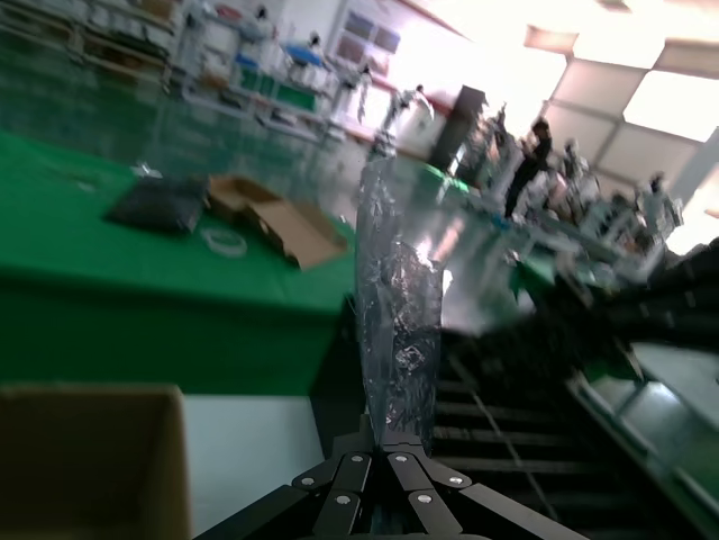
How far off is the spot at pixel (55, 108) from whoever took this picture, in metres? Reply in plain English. Relative to the camera, the spot at pixel (55, 108) sits at a depth of 3.91 metres.
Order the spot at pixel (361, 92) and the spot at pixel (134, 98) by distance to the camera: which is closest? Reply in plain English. Between the spot at pixel (361, 92) and the spot at pixel (134, 98), the one more in the foreground is the spot at pixel (134, 98).
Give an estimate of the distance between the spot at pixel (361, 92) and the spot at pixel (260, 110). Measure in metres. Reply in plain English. In the real scene, the spot at pixel (361, 92) and the spot at pixel (260, 110) are separated by 1.94 metres, point to point.
